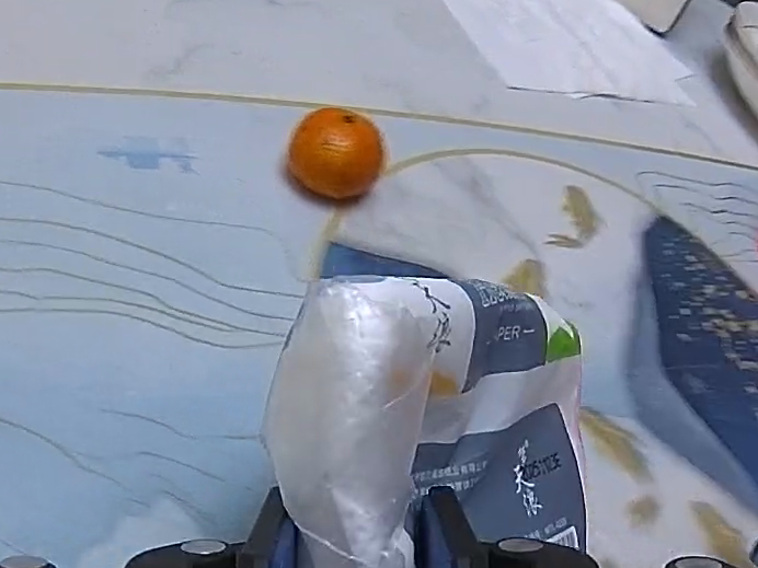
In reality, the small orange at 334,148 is 3.5 cm wide.
